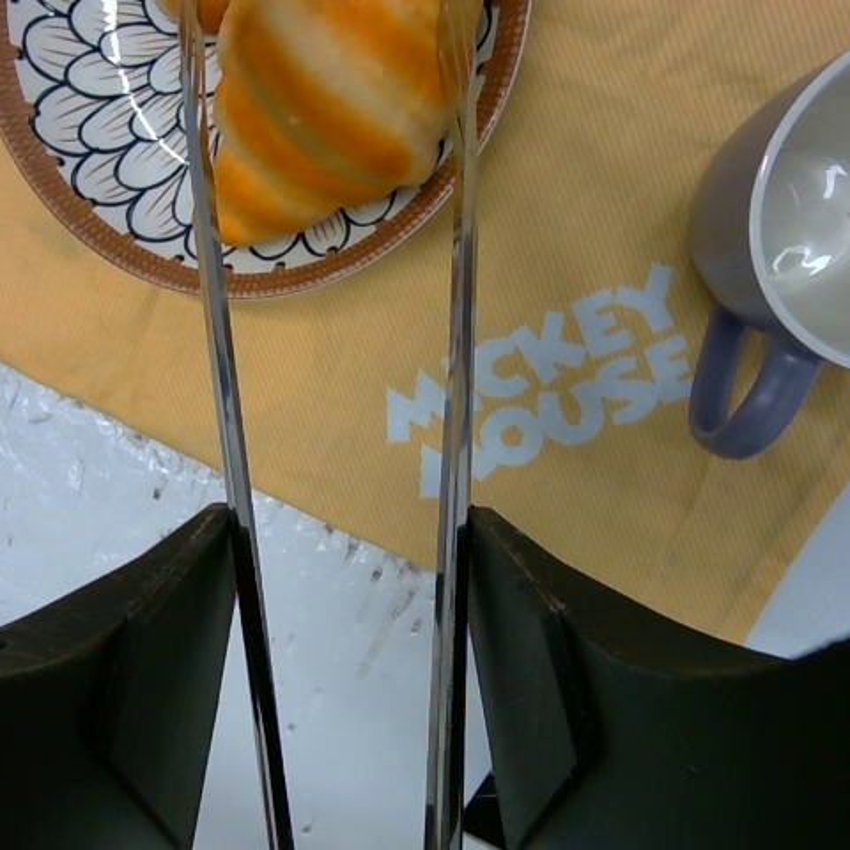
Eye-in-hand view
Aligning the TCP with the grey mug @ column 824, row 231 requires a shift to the right.
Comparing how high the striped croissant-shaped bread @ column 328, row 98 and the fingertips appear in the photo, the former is higher.
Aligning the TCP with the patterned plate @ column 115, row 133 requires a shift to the left.
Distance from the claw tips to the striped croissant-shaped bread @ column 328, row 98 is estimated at 13.1 cm.
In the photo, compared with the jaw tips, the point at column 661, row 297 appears higher.
